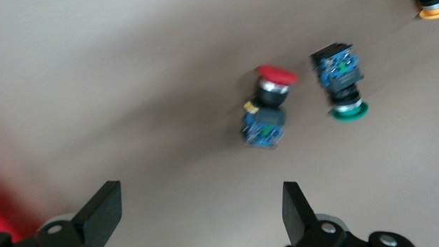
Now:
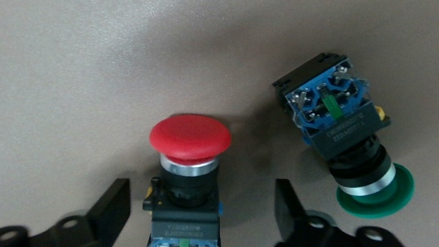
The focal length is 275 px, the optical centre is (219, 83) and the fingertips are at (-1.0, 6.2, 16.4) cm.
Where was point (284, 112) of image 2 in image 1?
[314, 71]
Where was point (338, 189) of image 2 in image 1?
[332, 109]
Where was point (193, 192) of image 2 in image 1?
[273, 101]
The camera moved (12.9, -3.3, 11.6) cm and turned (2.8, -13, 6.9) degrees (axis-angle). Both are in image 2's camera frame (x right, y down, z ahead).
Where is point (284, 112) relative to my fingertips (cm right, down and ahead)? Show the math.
Match in image 1: (314, 71)
Lens distortion: small
Corrected for the turn = (314, 71) rotated by (-2.8, 13, -6.9) degrees = (389, 67)
Shift in x = 389 - 284 = 105 px
Pixels from centre = 389 - 219 = 170 px
Depth = (focal length × move right - pixels from centre × move ahead) / shift = (275 × 12.9 - 170 × 11.6) / 105 = (3547.5 - 1972) / 105 = 1575.5 / 105 = 15.0 cm
Right of the camera = (x - centre x) × depth / focal length = (284 - 219) × 15.0 / 275 = 3.5 cm
Down from the camera = (y - centre y) × depth / focal length = (112 - 83) × 15.0 / 275 = 1.6 cm
Offset = (right, down, depth) - fingertips = (3.5, 1.6, 15.0) - (-1.0, 6.2, 16.4) = (4.5, -4.6, -1.4) cm
Between the fingers? no
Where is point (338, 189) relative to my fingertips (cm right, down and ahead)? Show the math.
Match in image 1: (332, 109)
Lens distortion: small
Corrected for the turn = (332, 109) rotated by (-2.8, 13, -6.9) degrees = (418, 107)
Shift in y = 107 - 189 = -82 px
Pixels from centre = 107 - 83 = 24 px
Depth = (focal length × move down - pixels from centre × move ahead) / shift = (275 × (-3.3) - 24 × 11.6) / (-82) = (-907.5 - 278.4) / (-82) = -1185.9 / (-82) = 14.5 cm
Right of the camera = (x - centre x) × depth / focal length = (338 - 219) × 14.5 / 275 = 6.3 cm
Down from the camera = (y - centre y) × depth / focal length = (189 - 83) × 14.5 / 275 = 5.6 cm
Offset = (right, down, depth) - fingertips = (6.3, 5.6, 14.5) - (-1.0, 6.2, 16.4) = (7.3, -0.6, -1.9) cm
Between the fingers? no
